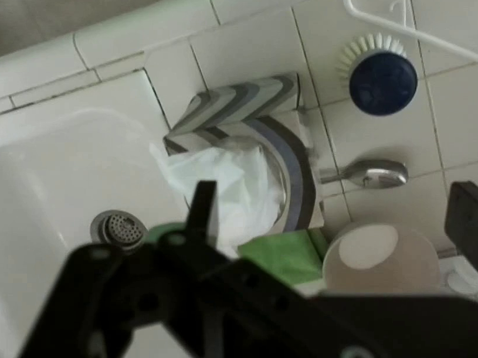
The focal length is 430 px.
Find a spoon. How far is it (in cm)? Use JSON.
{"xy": [375, 173], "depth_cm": 46.2}
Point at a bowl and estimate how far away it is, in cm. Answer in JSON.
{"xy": [405, 258], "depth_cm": 49.8}
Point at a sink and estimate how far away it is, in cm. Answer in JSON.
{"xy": [24, 188], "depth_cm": 74.6}
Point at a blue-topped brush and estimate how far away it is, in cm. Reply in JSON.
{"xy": [383, 83], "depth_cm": 37.3}
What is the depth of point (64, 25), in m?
1.435
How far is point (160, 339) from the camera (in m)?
0.720
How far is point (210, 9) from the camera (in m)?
0.434
